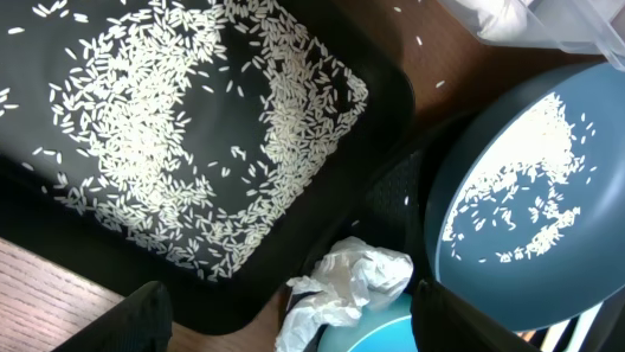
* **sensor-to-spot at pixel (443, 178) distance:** 25.1 centimetres
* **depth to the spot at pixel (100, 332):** 6.7 centimetres
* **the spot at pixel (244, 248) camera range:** 25.2 centimetres
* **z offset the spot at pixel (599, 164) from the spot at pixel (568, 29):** 10.6 centimetres
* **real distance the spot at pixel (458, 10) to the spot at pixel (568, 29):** 6.5 centimetres
